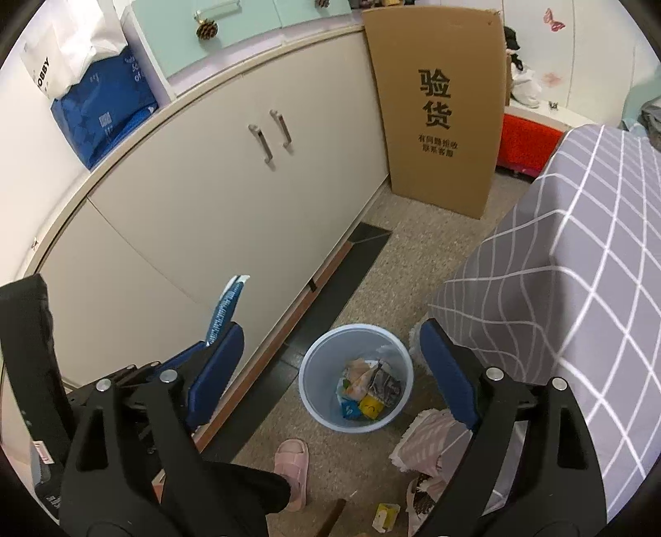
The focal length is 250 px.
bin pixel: (356,378)
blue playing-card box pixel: not in frame
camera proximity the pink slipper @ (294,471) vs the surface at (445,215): the pink slipper @ (294,471)
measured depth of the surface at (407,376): 46.7 centimeters
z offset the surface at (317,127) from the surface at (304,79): 11.1 centimeters
